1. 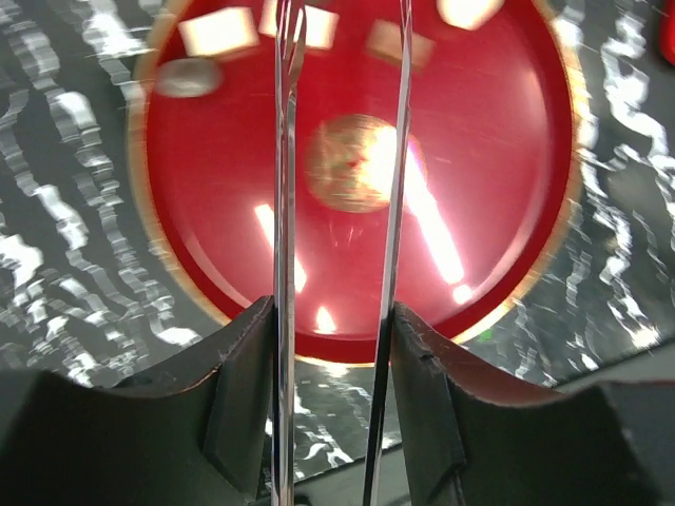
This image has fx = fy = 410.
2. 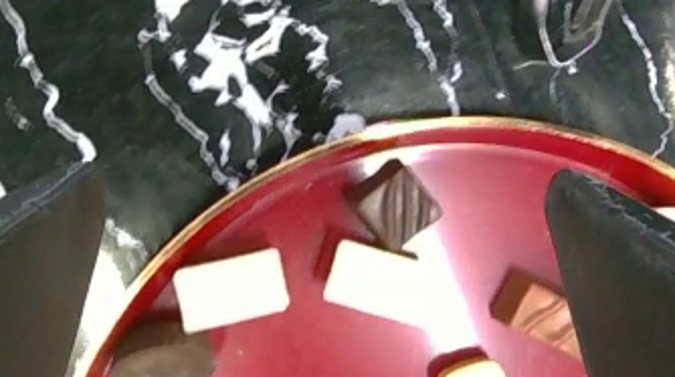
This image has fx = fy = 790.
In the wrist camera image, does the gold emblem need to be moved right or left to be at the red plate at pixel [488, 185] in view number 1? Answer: right
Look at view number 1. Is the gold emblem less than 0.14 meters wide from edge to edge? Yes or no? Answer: yes
